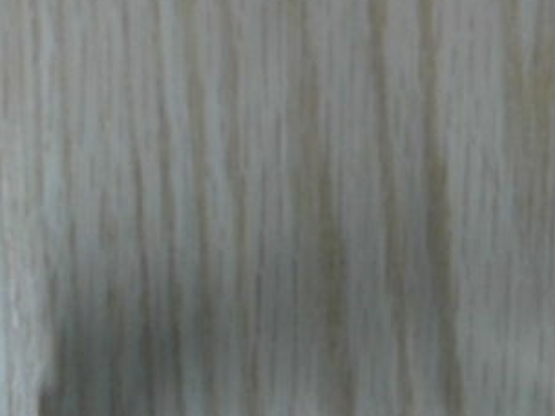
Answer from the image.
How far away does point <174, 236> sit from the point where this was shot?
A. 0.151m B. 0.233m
A.
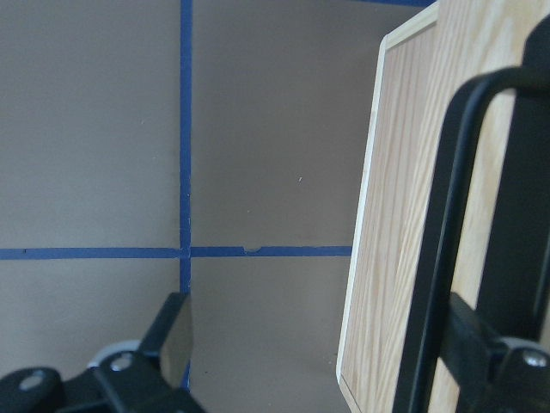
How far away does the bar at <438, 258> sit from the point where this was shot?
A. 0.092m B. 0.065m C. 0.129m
C.
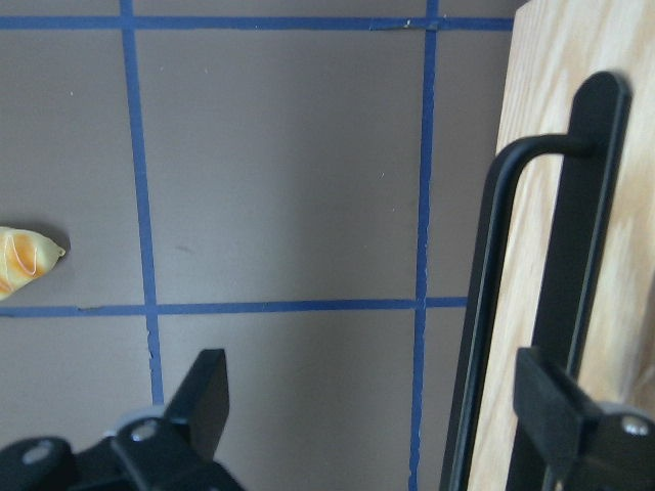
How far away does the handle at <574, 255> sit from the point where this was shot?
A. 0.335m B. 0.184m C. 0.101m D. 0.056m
B.
